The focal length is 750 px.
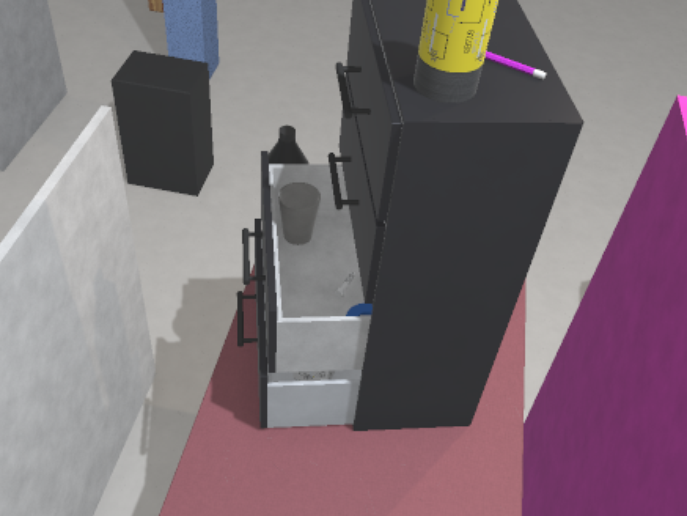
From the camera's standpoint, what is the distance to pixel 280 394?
3.959 feet

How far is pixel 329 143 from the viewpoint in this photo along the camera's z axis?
2954 mm

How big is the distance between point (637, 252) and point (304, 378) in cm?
62.4

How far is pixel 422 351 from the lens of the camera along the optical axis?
1.147 meters

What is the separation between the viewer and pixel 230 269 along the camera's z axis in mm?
2431

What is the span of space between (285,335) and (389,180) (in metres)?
0.317

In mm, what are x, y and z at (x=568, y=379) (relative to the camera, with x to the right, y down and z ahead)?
(482, 262, 1603)

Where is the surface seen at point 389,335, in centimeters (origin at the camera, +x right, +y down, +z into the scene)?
(6.8, 11.6, 111.1)

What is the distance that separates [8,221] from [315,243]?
5.121 feet

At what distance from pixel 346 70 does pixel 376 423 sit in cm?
59.3

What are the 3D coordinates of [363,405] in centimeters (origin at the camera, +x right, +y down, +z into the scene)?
(3.4, 24.4, 123.5)

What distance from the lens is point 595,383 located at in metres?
1.404

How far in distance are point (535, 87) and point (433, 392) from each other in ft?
1.762

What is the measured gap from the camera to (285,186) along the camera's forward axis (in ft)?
4.373

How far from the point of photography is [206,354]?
7.156 feet

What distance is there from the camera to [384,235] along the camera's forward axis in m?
0.995

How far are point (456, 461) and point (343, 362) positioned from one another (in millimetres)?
283

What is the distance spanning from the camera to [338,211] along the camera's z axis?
1420 millimetres
